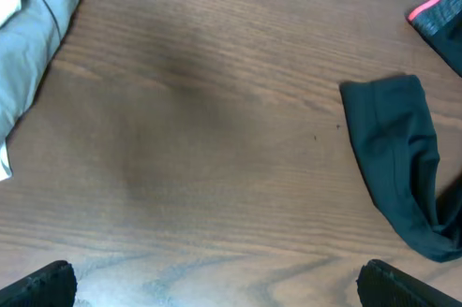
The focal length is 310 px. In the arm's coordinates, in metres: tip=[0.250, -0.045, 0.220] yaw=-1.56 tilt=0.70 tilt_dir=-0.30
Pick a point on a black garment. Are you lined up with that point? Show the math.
Black garment: pixel (444, 227)
Going straight down, the gripper lands at: (160, 245)
Gap right in the image: about 0.339 m
Gap up in the image: about 0.021 m
Image right, in the arm's axes = (cos(yaw), sin(yaw)) = (cos(-1.56), sin(-1.56)) = (0.011, -1.000)
Image up, in the arm's axes = (-sin(yaw), cos(yaw)) = (1.000, 0.011)
Move = gap right * image right + gap up * image up = 0.339 * (0.011, -1.000) + 0.021 * (1.000, 0.011) = (0.025, -0.339) m
Goal = tip + move = (0.250, -0.045) + (0.025, -0.339) = (0.275, -0.384) m
Distance to move = sqrt(0.025^2 + (-0.339)^2) = 0.340 m
Lined up (within 0.02 m)? 0.340 >= 0.02, so no
